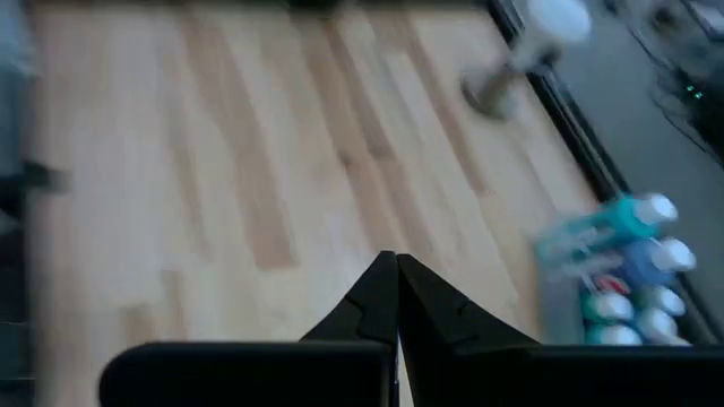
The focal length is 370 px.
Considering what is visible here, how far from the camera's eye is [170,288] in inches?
13.98

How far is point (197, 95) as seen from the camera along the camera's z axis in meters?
0.445

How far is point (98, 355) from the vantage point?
318 mm

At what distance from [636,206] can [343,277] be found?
31.9 centimetres

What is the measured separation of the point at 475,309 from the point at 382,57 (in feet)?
1.797

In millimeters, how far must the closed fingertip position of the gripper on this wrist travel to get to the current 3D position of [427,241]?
358

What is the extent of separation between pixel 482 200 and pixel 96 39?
0.527m

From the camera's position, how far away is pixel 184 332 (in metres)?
0.344

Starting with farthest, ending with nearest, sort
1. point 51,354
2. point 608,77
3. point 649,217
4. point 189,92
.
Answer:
1. point 608,77
2. point 189,92
3. point 649,217
4. point 51,354

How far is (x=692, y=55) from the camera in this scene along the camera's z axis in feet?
9.182

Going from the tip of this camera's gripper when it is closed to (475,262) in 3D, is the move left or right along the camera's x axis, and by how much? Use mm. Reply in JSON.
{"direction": "right", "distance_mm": 134}

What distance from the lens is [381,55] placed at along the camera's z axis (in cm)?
56.0

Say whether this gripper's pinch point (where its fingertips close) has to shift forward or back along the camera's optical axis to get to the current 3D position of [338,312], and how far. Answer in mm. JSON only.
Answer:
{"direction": "back", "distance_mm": 40}

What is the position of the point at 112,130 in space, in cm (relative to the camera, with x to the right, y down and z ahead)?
(-27.3, -8.2, 39.8)

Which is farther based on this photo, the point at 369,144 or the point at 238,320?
the point at 369,144

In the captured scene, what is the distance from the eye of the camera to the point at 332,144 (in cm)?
47.3

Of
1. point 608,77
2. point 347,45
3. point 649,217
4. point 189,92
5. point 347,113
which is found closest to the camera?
point 649,217

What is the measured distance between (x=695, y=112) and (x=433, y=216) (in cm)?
304.4

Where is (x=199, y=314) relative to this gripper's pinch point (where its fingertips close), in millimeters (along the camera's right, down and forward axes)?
(-168, 88, 244)

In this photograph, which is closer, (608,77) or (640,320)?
(640,320)

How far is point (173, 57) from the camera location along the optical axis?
0.456 meters

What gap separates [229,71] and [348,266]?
29.2 centimetres

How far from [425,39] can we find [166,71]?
1.298ft

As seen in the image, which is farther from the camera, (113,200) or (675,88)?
(675,88)

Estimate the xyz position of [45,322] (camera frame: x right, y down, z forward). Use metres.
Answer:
(-0.275, 0.102, 0.317)

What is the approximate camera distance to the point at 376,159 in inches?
19.02

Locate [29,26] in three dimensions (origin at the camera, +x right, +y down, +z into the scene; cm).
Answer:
(-38.0, -20.5, 41.7)
